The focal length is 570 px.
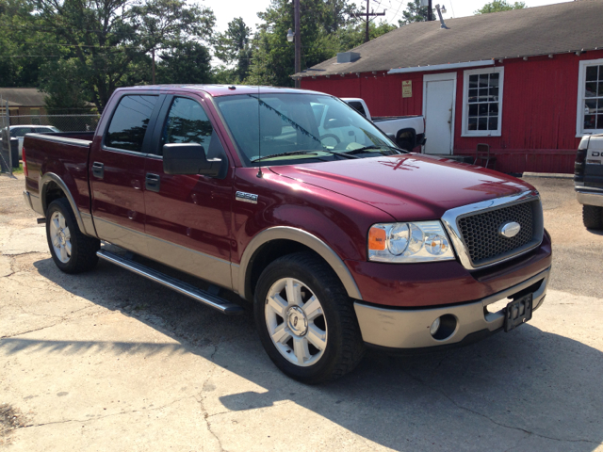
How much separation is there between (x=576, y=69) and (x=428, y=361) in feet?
41.4

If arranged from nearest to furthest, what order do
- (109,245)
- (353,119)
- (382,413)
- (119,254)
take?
(382,413) → (353,119) → (119,254) → (109,245)

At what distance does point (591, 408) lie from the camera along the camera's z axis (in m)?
3.31

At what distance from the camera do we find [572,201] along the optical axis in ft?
34.5

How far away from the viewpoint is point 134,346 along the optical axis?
428 centimetres

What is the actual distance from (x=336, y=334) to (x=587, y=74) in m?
13.4

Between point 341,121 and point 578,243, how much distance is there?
4.22m

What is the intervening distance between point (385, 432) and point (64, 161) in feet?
14.2

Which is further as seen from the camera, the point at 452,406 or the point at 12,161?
the point at 12,161

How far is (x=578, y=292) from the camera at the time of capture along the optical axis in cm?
534

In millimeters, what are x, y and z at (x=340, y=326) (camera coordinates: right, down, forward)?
(225, 578, 3258)

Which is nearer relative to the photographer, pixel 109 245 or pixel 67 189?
pixel 67 189

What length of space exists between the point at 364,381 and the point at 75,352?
213 cm

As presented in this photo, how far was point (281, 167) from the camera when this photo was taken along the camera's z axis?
3877 mm

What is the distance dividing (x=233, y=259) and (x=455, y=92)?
46.1 ft

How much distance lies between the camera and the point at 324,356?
340cm

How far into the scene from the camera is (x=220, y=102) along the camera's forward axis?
14.0 ft

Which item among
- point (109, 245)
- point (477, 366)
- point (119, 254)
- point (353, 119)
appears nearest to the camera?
point (477, 366)

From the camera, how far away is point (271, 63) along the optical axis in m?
41.8

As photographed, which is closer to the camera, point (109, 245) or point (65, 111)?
point (109, 245)

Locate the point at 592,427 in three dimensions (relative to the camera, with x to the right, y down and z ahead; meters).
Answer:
(1.60, 1.11, 3.11)

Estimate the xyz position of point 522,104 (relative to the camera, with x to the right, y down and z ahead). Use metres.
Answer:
(5.90, -3.23, 15.10)

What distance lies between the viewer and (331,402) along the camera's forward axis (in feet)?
11.2
